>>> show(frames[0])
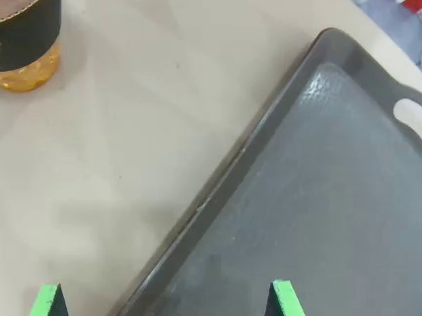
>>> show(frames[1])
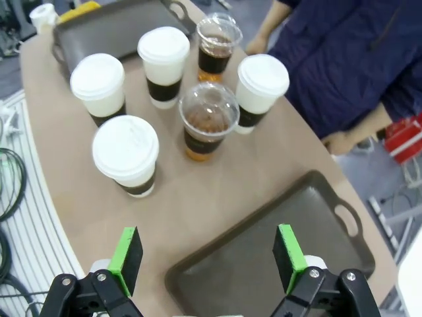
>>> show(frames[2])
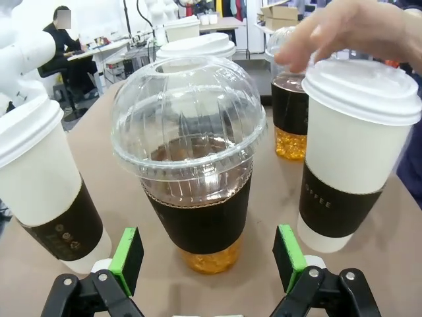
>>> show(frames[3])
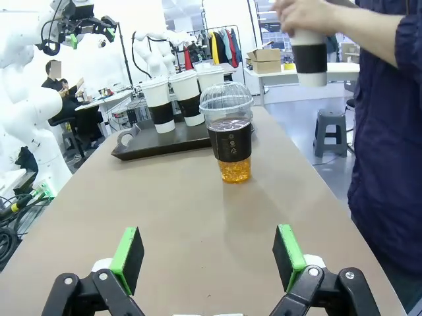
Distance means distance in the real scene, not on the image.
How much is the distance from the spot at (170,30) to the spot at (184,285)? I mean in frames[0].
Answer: roughly 19.7 cm
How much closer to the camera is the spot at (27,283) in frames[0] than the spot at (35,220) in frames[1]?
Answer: 28.9 cm
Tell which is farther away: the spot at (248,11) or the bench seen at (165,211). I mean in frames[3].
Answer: the spot at (248,11)
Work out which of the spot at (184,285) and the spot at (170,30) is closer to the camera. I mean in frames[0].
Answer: the spot at (184,285)
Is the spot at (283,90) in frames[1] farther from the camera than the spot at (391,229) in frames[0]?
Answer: yes
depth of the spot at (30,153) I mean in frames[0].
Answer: roughly 22.5 cm
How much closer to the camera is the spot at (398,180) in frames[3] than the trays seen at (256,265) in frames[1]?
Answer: 14.8 cm
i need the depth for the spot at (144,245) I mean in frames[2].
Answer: roughly 23.7 cm
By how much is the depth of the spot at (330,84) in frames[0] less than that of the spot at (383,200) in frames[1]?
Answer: 130.0 cm
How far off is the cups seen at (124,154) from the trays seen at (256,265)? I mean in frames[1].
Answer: roughly 30.7 cm
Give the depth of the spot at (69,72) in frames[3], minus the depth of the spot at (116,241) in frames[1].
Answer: 252.4 cm
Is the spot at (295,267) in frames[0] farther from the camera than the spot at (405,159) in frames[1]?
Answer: no
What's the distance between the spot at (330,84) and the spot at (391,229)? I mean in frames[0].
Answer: roughly 14.2 cm
